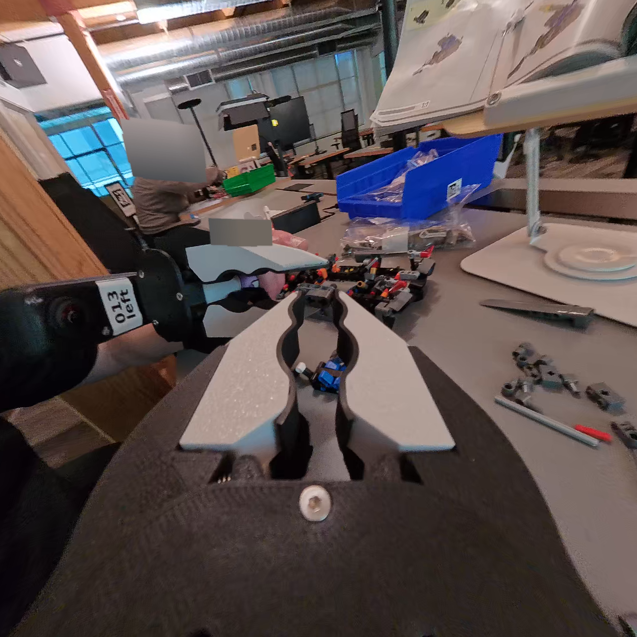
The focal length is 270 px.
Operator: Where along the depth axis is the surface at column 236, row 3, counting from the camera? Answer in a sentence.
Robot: Relative to the camera, the surface at column 236, row 3 sits at a depth of 348.7 cm.
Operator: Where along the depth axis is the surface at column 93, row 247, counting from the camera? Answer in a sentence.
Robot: Relative to the camera, the surface at column 93, row 247 sits at a depth of 105.2 cm.
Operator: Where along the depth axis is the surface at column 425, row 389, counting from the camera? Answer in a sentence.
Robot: Relative to the camera, the surface at column 425, row 389 sits at a depth of 7.8 cm.
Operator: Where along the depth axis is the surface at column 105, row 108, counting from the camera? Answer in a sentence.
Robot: Relative to the camera, the surface at column 105, row 108 sits at a depth of 469.2 cm.
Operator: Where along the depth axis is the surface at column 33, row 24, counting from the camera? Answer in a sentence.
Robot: Relative to the camera, the surface at column 33, row 24 sits at a depth of 328.8 cm.
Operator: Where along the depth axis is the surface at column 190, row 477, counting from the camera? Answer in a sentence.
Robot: Relative to the camera, the surface at column 190, row 477 sits at a depth of 5.7 cm.
